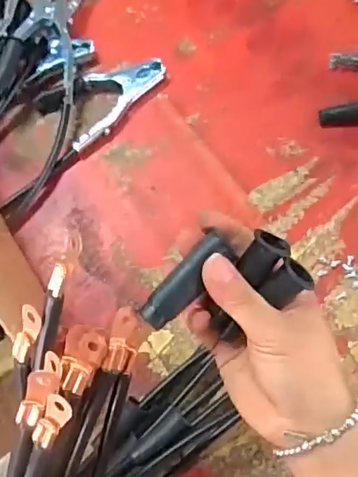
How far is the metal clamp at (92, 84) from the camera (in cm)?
57.8
